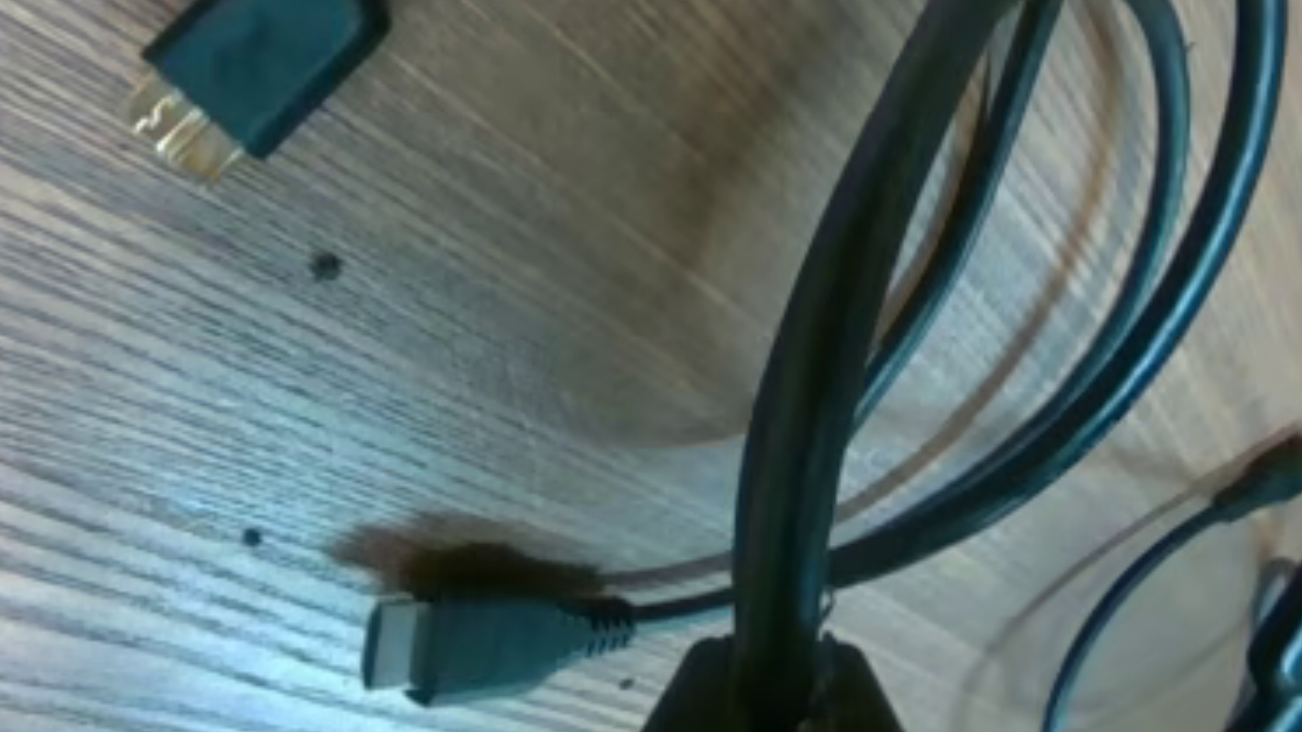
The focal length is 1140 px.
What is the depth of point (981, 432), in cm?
25.1
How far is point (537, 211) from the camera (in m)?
0.158
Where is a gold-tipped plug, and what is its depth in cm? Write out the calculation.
Position in the image: (169, 120)
Edge pixels: (135, 88), (221, 174)
Apparent span = sqrt((221 - 135)^2 + (174 - 88)^2) = 122 px
Real span ≈ 1.3 cm
Distance = focal length * real span / apparent span = 1140 * 1.3 / 122 = 12.1 cm
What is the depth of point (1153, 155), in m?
0.223
